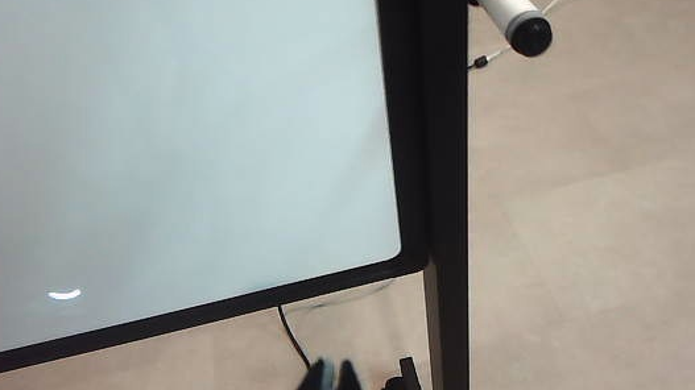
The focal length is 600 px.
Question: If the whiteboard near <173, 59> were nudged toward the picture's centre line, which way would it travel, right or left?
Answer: Right

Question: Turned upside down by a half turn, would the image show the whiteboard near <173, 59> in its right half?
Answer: Yes

